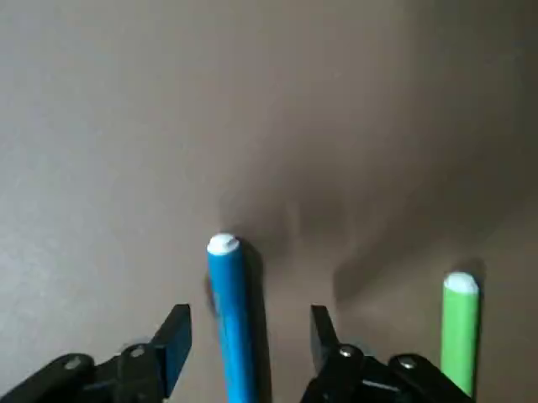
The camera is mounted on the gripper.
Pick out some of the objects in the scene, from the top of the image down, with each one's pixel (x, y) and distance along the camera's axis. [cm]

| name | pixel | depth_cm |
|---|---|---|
| blue marker | [224, 252] | 14.8 |
| green marker | [461, 297] | 16.0 |

